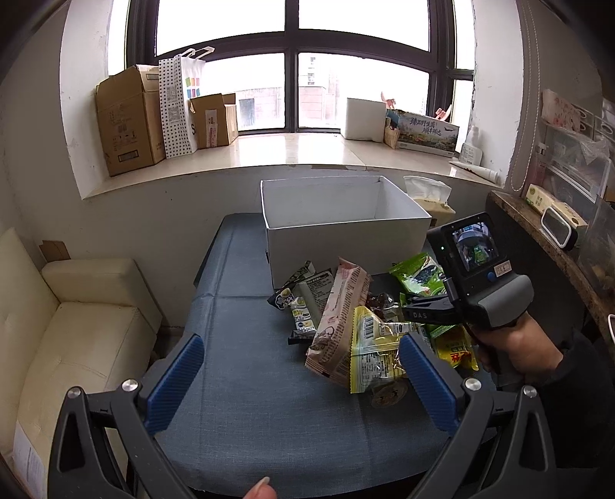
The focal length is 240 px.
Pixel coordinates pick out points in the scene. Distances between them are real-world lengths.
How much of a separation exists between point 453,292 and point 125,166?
3.260 ft

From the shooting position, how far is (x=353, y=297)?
0.996ft

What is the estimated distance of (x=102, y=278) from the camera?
601 mm

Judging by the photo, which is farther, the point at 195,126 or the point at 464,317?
the point at 195,126

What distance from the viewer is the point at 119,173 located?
64.1 centimetres

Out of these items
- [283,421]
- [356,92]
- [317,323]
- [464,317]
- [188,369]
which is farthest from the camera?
[356,92]

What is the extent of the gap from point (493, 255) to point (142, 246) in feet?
2.85

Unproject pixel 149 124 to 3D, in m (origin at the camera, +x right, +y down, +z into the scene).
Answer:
(-0.517, -0.477, 0.561)

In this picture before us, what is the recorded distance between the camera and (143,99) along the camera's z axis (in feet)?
1.60

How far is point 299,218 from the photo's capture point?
0.55 metres

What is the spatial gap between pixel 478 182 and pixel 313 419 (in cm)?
79.1

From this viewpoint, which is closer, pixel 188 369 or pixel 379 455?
pixel 188 369

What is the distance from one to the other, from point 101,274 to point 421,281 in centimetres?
92.4

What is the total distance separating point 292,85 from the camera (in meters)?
0.82

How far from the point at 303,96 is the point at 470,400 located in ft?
3.80

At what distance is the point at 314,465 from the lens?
0.19m

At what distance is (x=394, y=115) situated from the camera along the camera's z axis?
28.62 inches

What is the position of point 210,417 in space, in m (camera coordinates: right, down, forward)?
(-0.115, 0.187, 0.231)

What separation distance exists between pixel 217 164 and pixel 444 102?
1.10 metres

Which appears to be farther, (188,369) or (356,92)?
(356,92)

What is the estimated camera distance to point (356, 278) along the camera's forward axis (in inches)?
12.63

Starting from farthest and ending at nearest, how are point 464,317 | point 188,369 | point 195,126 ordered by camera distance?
point 195,126, point 464,317, point 188,369

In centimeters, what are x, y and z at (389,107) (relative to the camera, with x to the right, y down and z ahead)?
(37.6, -69.5, 81.6)

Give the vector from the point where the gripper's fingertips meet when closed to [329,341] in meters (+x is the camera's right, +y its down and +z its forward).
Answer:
(0.030, 0.051, 0.129)

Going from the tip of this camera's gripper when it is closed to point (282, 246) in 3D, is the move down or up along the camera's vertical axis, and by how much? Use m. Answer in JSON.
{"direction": "up", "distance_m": 0.064}

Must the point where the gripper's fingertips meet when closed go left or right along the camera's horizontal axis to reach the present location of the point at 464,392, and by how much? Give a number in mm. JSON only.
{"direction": "right", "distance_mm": 58}

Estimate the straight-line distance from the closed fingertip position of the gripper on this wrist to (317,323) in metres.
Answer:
0.18
